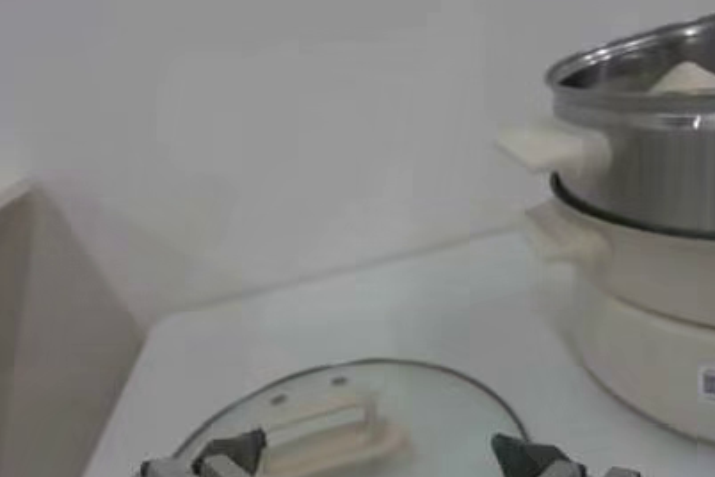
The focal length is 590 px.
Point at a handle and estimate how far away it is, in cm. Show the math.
Pixel: (566, 241)
Opposite edges: (546, 261), (578, 220)
Span in the image = √((578 - 546)² + (261 - 220)²) = 52 px
Actual span ≈ 3.5 cm
Distance from the camera = focal length · actual span / span in the image = 590 · 3.5 / 52 = 39.7 cm
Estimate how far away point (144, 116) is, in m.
0.626
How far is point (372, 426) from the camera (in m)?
0.392
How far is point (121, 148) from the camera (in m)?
0.639
